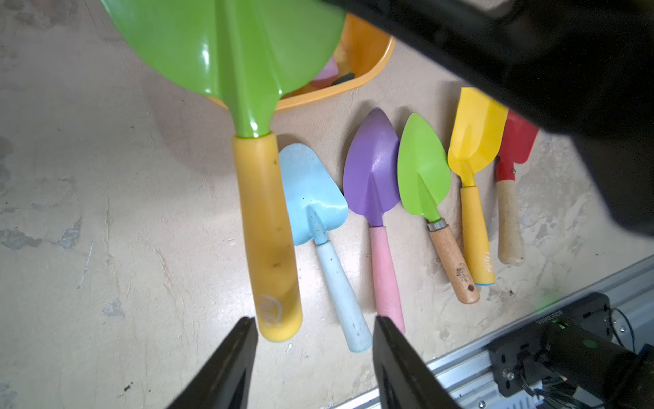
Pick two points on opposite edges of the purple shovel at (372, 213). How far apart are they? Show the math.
True span ≈ 17.5 cm
Endpoints: (369, 113), (375, 298)
Span in the image = √((375 − 369)² + (298 − 113)²) = 185 px
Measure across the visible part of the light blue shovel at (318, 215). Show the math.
True span ≈ 16.6 cm
Endpoints: (305, 145), (340, 325)
Span in the image = √((340 − 305)² + (325 − 145)²) = 183 px
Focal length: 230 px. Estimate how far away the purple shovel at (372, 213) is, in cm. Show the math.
Distance from the camera = focal length × true span ÷ span in the image = 230 × 17.5 ÷ 185 = 21.8 cm
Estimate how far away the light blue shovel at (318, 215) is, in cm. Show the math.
Distance from the camera = focal length × true span ÷ span in the image = 230 × 16.6 ÷ 183 = 20.9 cm
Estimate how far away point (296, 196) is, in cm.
21.6
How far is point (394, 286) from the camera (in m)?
0.229
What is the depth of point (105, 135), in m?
0.193
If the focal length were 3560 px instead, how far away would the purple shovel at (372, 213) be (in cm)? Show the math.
Distance from the camera = focal length × true span ÷ span in the image = 3560 × 17.5 ÷ 185 = 336.8 cm
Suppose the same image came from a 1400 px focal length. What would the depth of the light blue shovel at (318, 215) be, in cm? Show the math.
Distance from the camera = focal length × true span ÷ span in the image = 1400 × 16.6 ÷ 183 = 127.0 cm
